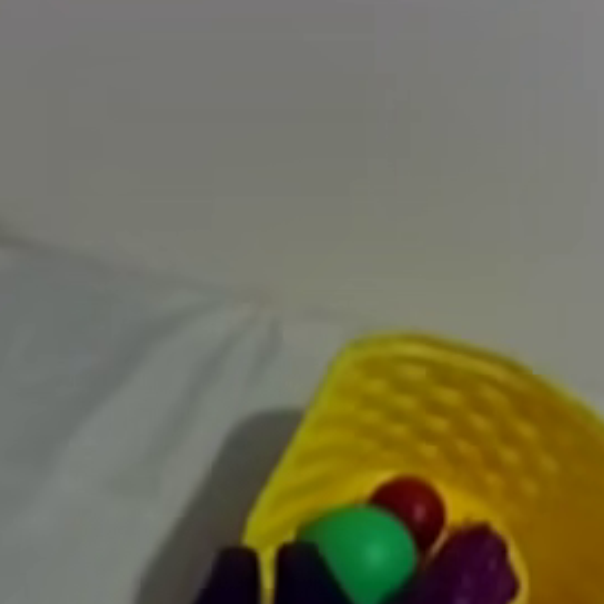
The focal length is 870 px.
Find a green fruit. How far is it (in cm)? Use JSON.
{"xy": [359, 553], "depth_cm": 44.8}
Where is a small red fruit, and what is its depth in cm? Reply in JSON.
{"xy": [408, 504], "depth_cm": 50.5}
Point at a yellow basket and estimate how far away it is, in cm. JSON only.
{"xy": [547, 449], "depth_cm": 52.0}
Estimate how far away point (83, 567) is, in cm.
49.8
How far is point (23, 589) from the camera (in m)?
0.482
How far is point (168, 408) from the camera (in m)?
0.603
